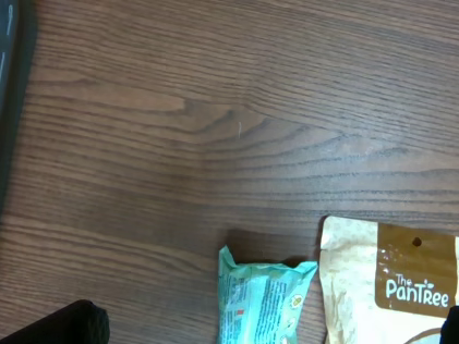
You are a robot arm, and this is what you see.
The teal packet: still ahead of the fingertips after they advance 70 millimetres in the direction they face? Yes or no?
yes
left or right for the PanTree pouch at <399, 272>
right
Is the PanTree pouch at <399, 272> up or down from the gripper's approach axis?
down
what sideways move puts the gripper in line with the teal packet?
7 millimetres left
